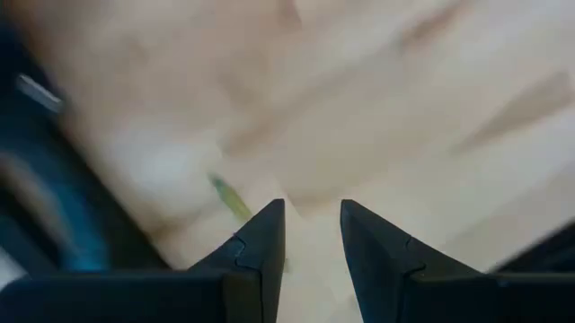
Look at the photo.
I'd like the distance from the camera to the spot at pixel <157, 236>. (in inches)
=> 8.8in.
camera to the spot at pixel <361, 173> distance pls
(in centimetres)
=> 23.3cm.
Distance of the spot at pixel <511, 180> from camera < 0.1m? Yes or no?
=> No.
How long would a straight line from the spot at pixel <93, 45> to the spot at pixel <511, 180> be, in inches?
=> 13.5in.
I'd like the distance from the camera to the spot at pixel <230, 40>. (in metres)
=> 0.201m.
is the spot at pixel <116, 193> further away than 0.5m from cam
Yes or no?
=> No.
